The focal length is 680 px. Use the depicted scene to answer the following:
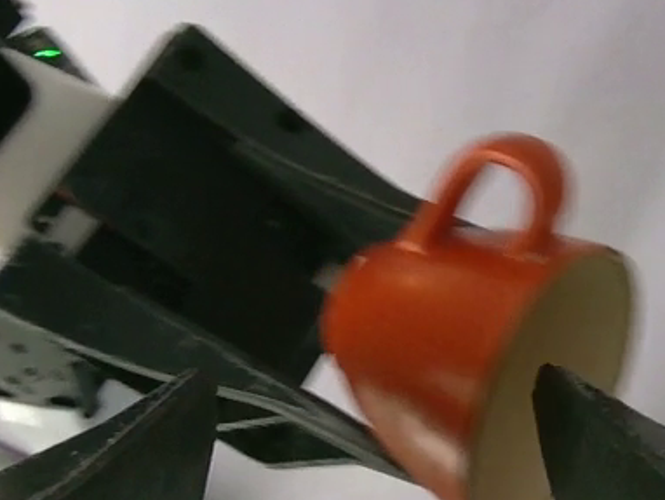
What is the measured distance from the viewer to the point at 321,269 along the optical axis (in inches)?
9.04

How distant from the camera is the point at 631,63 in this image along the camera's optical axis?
0.588 m

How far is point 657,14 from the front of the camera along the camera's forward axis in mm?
572

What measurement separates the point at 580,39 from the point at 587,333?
1.674ft

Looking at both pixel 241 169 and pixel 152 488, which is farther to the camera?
pixel 241 169

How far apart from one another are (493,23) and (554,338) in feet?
1.691

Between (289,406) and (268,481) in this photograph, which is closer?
(289,406)

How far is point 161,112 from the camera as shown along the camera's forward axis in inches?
8.24

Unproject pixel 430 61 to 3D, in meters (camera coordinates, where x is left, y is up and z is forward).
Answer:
(-0.087, 0.167, 0.618)

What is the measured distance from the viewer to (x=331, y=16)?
61.8 cm

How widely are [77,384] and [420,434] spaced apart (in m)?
0.227

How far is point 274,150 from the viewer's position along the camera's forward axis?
0.674 feet

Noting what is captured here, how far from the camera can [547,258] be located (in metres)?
0.132

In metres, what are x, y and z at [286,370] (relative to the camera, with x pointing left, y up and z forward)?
(0.016, -0.039, 0.226)

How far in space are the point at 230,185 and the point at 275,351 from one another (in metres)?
0.055

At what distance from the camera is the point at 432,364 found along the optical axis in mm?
137

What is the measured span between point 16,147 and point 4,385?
179mm

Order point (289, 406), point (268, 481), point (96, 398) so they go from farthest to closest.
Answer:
point (268, 481), point (96, 398), point (289, 406)

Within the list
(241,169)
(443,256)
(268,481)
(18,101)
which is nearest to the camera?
(443,256)

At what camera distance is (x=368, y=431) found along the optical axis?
17.2 cm

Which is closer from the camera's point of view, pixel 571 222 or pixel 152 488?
pixel 152 488

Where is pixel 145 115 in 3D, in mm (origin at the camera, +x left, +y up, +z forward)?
(55, 39, 208)

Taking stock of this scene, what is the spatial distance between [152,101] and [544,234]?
0.416ft
